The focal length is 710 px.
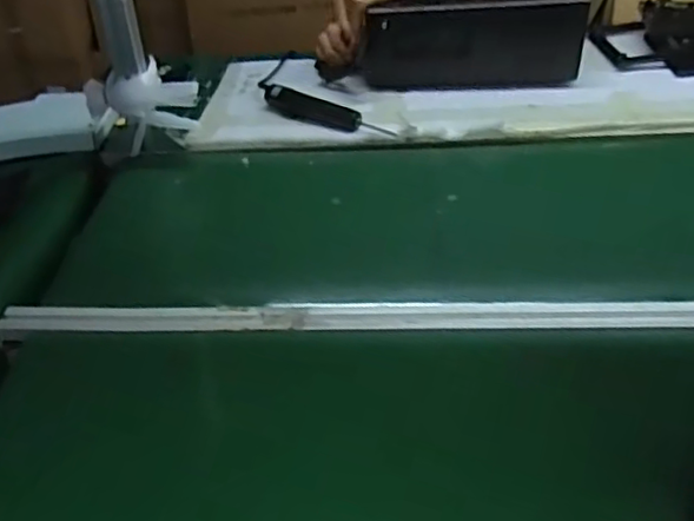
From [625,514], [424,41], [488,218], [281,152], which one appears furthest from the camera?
[424,41]

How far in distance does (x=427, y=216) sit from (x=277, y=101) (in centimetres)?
39.3

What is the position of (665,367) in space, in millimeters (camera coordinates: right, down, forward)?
(302, 104, 711)

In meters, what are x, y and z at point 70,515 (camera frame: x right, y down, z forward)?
(-0.266, 0.245, 0.649)

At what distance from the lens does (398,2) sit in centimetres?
124.3

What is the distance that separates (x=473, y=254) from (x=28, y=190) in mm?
660

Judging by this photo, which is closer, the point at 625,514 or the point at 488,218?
the point at 625,514

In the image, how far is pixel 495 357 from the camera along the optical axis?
2.542 ft

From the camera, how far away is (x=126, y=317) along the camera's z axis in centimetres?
78.4

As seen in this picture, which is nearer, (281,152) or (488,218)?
(488,218)

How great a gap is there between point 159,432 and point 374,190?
469 mm

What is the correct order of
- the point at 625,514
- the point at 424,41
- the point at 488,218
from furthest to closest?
the point at 424,41
the point at 488,218
the point at 625,514

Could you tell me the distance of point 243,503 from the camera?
0.750 meters

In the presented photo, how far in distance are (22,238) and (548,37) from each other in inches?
34.70

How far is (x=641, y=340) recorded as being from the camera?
2.371 ft

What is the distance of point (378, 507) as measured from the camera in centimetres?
77.8

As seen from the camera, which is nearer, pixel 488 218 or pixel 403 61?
pixel 488 218

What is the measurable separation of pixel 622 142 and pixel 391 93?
0.390m

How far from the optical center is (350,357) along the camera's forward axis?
78.9 cm

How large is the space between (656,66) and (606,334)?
0.764m

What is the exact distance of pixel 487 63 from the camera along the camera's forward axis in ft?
4.142

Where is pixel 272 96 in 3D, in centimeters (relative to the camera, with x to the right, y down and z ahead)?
(-13.1, -27.9, 122.9)

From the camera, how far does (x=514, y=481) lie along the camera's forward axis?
76.3 cm
